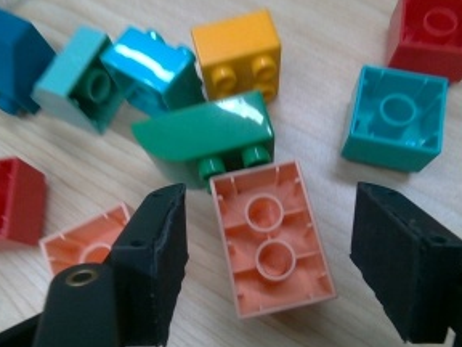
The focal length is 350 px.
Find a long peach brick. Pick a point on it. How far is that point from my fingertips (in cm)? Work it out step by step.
Where the fingertips would meet: pixel (267, 211), depth ~ 11.2 cm
Long peach brick: pixel (270, 236), depth ~ 11.9 cm
Forward = object depth - fingertip depth = 11.9 - 11.2 = 0.7 cm
Right of the fingertips ~ 0.2 cm
Down from the fingertips ~ 0.9 cm
Total distance = sqrt(forward**2 + right**2 + down**2) = sqrt(0.7**2 + 0.2**2 + 0.9**2) = 1.2 cm
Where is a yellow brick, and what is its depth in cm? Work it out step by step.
Pixel: (236, 48)
Edges: (201, 71), (279, 52)
Size in pixels = sqrt((279 - 201)**2 + (71 - 52)**2) = 80 px
Actual size ~ 3.0 cm
Depth = focal length * actual size / size in pixels = 350 * 3.0 / 80 = 13.1 cm
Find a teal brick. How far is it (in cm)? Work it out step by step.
Pixel: (397, 116)
Edges: (388, 168), (405, 71)
Size in pixels = sqrt((405 - 388)**2 + (168 - 71)**2) = 98 px
Actual size ~ 3.7 cm
Depth = focal length * actual size / size in pixels = 350 * 3.7 / 98 = 13.2 cm
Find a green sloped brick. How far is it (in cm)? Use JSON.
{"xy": [210, 137], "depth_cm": 11.8}
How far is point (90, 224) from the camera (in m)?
0.119
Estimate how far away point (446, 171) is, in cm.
14.1
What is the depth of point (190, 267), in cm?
13.5
